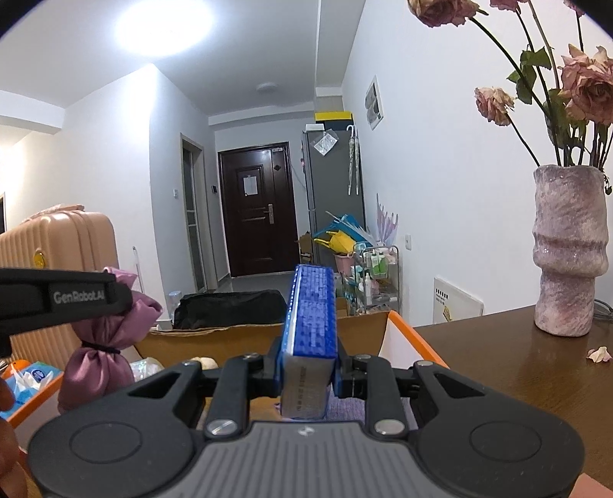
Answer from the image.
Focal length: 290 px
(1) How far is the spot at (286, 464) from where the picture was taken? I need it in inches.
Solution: Approximately 1.9 inches
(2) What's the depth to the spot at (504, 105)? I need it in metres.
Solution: Approximately 0.289 metres
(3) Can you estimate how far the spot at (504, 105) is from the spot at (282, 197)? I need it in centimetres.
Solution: Approximately 430.4 centimetres
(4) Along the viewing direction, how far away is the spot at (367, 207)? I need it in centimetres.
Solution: Approximately 263.6 centimetres
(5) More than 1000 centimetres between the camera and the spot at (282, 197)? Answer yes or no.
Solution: No
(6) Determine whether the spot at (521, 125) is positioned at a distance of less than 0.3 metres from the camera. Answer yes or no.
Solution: No
